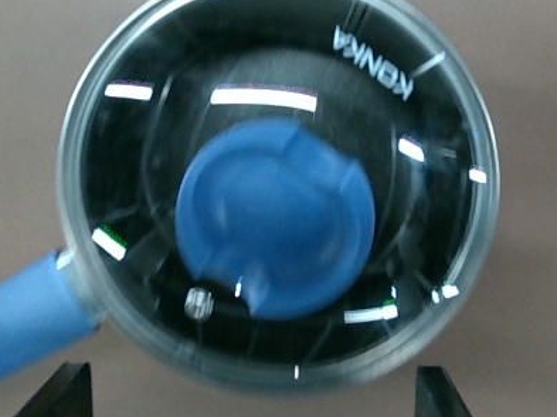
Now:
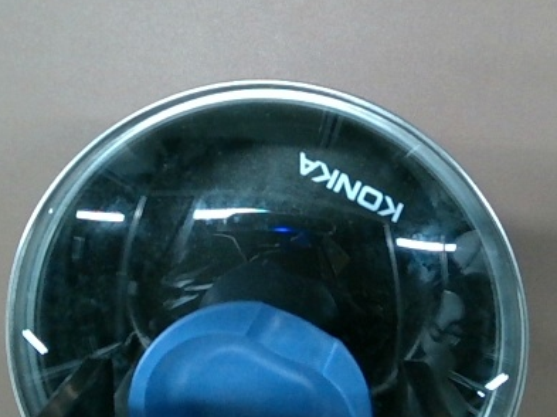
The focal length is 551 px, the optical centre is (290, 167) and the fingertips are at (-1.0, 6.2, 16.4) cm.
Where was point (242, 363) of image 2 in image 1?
[273, 176]
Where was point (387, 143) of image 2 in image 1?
[404, 33]
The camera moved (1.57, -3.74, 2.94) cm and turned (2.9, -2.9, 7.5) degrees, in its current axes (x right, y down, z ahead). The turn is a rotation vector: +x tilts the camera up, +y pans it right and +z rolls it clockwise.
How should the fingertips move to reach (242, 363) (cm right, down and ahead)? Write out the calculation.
Same point in image 1: (273, 176)
Lens distortion: small
With the camera's turn undone = (273, 176) rotated by (-2.9, 2.9, -7.5) degrees = (304, 204)
Shift in y = 204 - 363 = -159 px
Pixels from centre = 204 - 167 = 37 px
Depth = (focal length × move down - pixels from centre × move ahead) / shift = (551 × (-3.74) - 37 × 2.94) / (-159) = (-2060.74 - 108.78) / (-159) = -2169.52 / (-159) = 13.6 cm
Right of the camera = (x - centre x) × depth / focal length = (242 - 290) × 13.6 / 551 = -1.2 cm
Down from the camera = (y - centre y) × depth / focal length = (363 - 167) × 13.6 / 551 = 4.8 cm
From the fingertips = (right, down, depth) - fingertips = (-1.2, 4.8, 13.6) - (-1.0, 6.2, 16.4) = (-0.2, -1.4, -2.8) cm
Between the fingers? maybe
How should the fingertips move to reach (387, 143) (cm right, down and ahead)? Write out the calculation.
Same point in image 1: (404, 33)
Lens distortion: small
With the camera's turn undone = (404, 33) rotated by (-2.9, 2.9, -7.5) degrees = (415, 45)
Shift in y = 45 - 143 = -98 px
Pixels from centre = 45 - 167 = -122 px
Depth = (focal length × move down - pixels from centre × move ahead) / shift = (551 × (-3.74) - (-122) × 2.94) / (-98) = (-2060.74 - (-358.68)) / (-98) = -1702.06 / (-98) = 17.4 cm
Right of the camera = (x - centre x) × depth / focal length = (387 - 290) × 17.4 / 551 = 3.1 cm
Down from the camera = (y - centre y) × depth / focal length = (143 - 167) × 17.4 / 551 = -0.8 cm
From the fingertips = (right, down, depth) - fingertips = (3.1, -0.8, 17.4) - (-1.0, 6.2, 16.4) = (4.1, -7.0, 1.0) cm
Between the fingers? no
